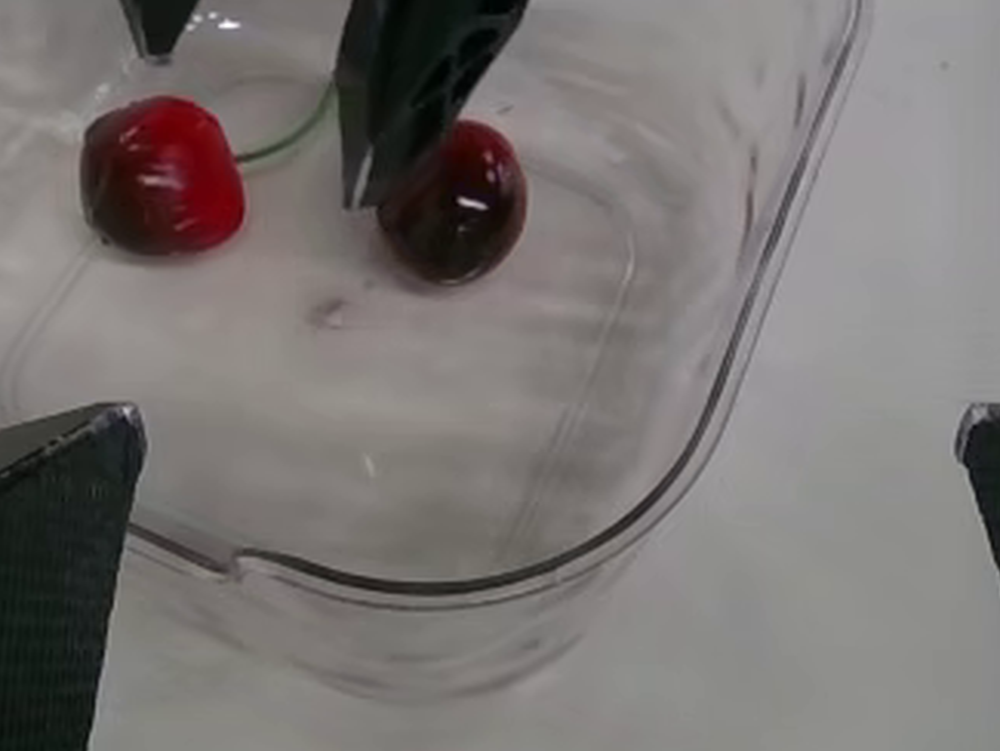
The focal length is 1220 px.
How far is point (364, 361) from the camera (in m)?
0.245
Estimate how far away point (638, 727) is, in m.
0.210
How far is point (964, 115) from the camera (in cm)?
28.7
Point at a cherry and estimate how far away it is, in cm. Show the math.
Location: (155, 167)
Endpoints: (81, 175), (238, 175)
Size in the image = 238 - 81 = 157 px
Real size ≈ 3.1 cm
Depth = focal length × real size / size in the image = 1220 × 3.1 / 157 = 24.1 cm
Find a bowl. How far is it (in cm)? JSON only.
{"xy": [401, 484], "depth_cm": 23.2}
